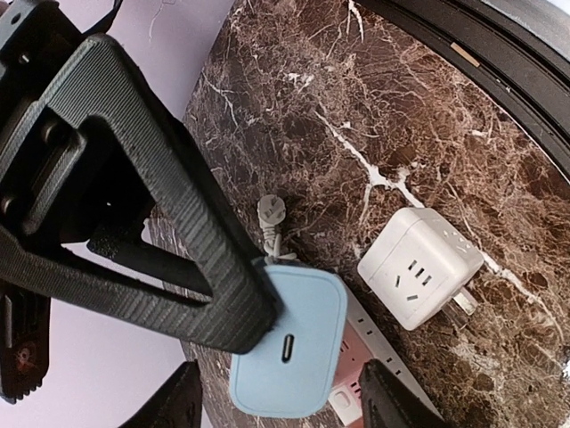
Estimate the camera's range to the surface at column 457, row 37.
176 millimeters.
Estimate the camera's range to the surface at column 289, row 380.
71 millimeters.
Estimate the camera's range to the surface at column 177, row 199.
63 millimeters.
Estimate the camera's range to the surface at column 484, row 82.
167 millimeters.
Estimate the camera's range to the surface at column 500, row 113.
161 millimeters.
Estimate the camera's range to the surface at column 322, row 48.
285 millimeters.
